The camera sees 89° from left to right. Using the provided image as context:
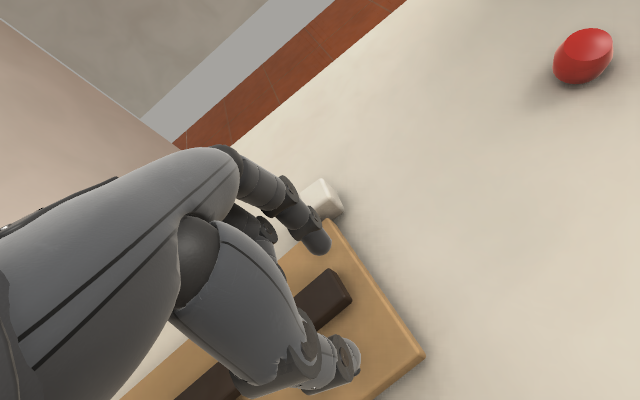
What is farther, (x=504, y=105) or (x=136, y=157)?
(x=136, y=157)

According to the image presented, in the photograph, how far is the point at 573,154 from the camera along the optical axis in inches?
7.04

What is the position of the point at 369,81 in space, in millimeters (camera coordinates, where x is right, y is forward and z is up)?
(47, 314, 113)

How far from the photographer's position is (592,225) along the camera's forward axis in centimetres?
15.8

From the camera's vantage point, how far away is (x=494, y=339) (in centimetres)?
15.6

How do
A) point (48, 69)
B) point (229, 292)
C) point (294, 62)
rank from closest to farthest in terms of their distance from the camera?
point (229, 292)
point (48, 69)
point (294, 62)

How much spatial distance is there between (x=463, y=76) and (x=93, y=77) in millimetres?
3853

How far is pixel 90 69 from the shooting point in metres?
3.11

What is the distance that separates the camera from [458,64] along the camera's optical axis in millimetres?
261

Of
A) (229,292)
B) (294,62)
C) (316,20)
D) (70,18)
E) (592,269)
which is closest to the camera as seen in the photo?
(229,292)

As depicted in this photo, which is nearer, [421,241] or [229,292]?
[229,292]

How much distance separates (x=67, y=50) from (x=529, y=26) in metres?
3.84

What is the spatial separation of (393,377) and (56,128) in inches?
48.36

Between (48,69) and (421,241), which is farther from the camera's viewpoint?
(48,69)

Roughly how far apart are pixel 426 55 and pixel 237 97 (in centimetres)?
230.5

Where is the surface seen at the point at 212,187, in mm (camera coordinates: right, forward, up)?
(-33, 102, 4)

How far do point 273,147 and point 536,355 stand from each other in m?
0.28

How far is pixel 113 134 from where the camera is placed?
122.0 centimetres

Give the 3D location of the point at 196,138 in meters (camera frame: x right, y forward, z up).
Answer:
(-0.913, 2.430, 0.455)

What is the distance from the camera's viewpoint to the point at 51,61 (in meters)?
1.18

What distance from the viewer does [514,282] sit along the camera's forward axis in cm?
16.4

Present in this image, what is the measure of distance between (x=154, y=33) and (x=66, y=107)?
2.43 meters

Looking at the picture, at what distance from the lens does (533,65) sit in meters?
0.22
